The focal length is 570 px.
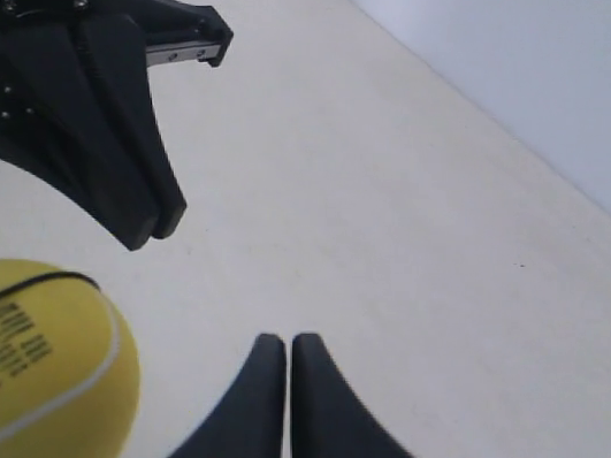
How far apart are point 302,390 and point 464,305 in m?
0.33

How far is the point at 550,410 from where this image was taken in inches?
13.71

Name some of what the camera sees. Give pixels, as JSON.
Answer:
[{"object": "ball", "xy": [12, 384]}]

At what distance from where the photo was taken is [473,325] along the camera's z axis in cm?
39.0

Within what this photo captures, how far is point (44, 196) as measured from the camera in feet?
1.32

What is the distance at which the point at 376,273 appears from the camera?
1.348 ft

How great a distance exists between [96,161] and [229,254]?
243 mm

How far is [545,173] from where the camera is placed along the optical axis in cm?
57.3

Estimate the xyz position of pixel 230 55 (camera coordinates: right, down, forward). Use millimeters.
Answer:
(-85, -198, 645)

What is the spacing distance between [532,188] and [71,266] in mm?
414

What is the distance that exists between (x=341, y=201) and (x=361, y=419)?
38.9 centimetres

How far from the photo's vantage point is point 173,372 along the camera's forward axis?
0.31 metres

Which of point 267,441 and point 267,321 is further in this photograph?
point 267,321

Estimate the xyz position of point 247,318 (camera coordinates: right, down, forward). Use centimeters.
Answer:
(-3.6, 5.6, 35.4)

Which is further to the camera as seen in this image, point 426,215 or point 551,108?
point 551,108

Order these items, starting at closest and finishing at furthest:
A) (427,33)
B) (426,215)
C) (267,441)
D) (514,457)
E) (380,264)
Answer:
1. (267,441)
2. (514,457)
3. (380,264)
4. (426,215)
5. (427,33)

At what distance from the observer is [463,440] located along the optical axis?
320mm

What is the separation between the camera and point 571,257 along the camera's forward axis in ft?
1.55
